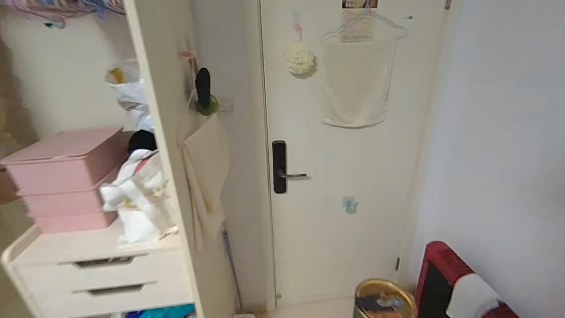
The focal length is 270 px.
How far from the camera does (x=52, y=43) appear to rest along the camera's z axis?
1.068m

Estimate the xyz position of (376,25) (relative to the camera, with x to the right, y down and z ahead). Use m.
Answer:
(0.443, -0.628, 1.266)

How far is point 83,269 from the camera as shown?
0.845 metres

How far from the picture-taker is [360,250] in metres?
1.827

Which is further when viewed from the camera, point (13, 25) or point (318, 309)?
point (318, 309)

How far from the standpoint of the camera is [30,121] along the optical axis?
109.2 cm

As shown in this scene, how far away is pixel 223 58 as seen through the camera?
118.4 cm

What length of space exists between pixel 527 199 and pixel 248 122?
1222 mm

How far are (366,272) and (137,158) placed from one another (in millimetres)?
1588

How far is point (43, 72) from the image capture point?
1.090 m

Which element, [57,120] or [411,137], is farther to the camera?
[411,137]

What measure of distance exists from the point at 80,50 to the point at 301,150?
1.057 metres

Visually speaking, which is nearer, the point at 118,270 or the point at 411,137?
the point at 118,270

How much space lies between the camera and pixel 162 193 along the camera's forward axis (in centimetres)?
80.6

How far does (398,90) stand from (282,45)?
0.674 metres

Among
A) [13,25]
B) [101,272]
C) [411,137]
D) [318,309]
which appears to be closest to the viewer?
[101,272]

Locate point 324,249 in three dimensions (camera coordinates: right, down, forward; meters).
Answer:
(0.296, 0.629, 1.880)

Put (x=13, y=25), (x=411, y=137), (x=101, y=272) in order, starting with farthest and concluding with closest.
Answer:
(x=411, y=137) > (x=13, y=25) > (x=101, y=272)

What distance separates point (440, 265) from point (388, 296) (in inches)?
47.21

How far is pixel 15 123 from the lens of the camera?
1.050 m

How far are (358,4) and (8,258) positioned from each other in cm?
158.1

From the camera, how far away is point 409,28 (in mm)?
1293

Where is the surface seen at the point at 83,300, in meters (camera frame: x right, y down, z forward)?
(-0.658, 0.468, 0.890)
